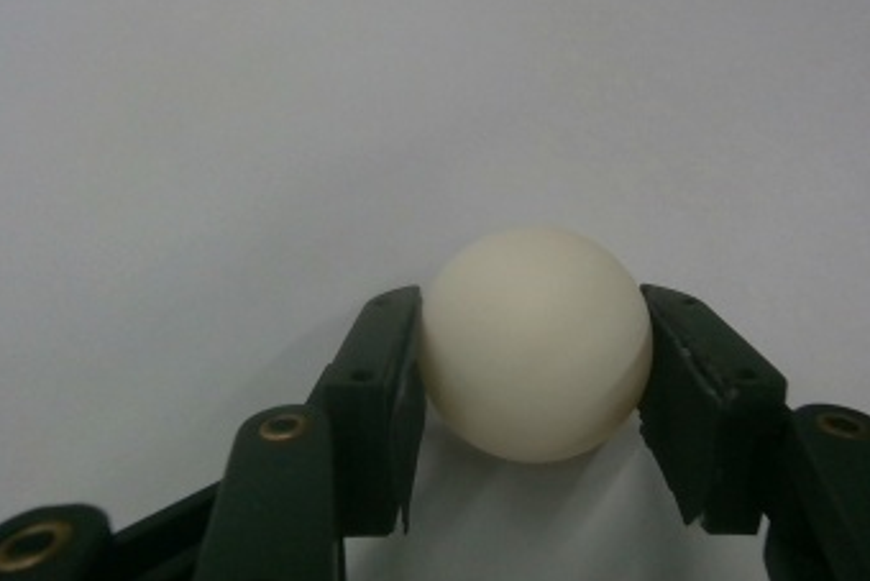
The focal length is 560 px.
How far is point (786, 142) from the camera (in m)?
0.167
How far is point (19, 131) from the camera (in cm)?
14.4
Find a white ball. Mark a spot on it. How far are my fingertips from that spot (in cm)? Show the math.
Where the fingertips would meet: at (523, 334), depth ≈ 11.4 cm
White ball: at (533, 328), depth ≈ 6.9 cm
Ahead = object depth - fingertip depth = 6.9 - 11.4 = -4.5 cm
Right of the fingertips ≈ -0.3 cm
Down from the fingertips ≈ -0.4 cm
Distance = √(ahead² + right² + down²) = √((-4.5)² + (-0.3)² + (-0.4)²) = 4.5 cm
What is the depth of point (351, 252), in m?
0.132
